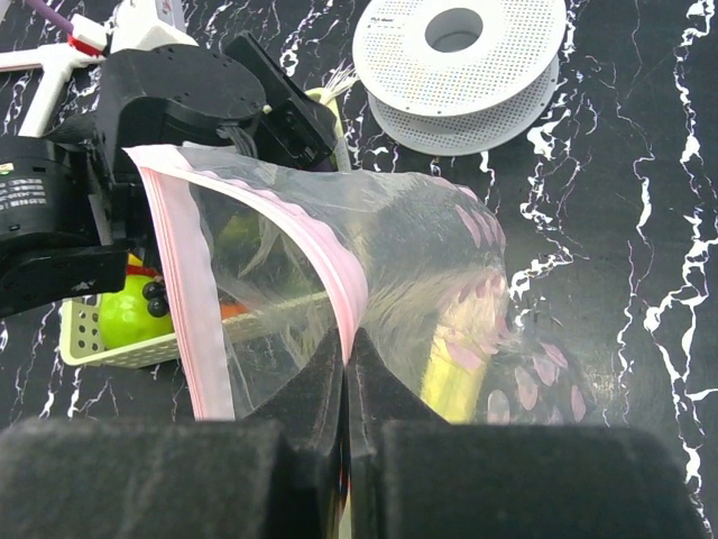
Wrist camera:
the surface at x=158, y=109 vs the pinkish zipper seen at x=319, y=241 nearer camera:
The pinkish zipper seen at x=319, y=241.
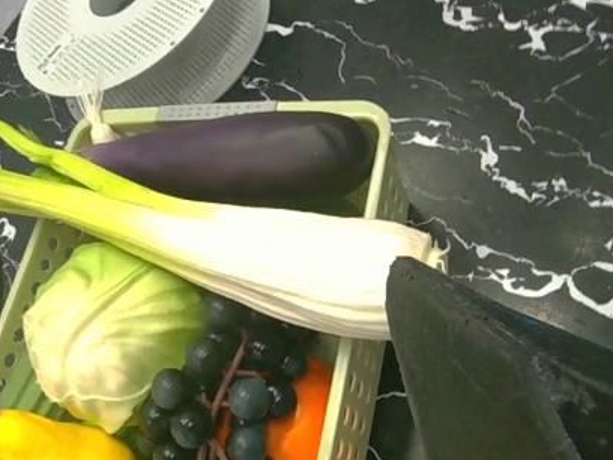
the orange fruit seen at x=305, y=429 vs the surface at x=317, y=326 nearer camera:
The surface at x=317, y=326.
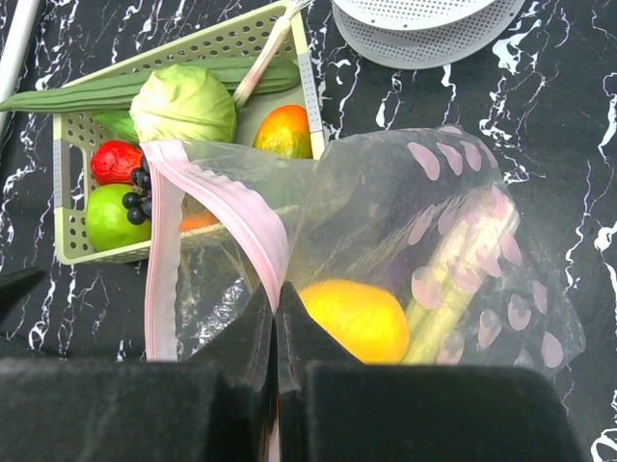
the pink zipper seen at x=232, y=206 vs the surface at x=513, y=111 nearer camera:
The pink zipper seen at x=232, y=206.
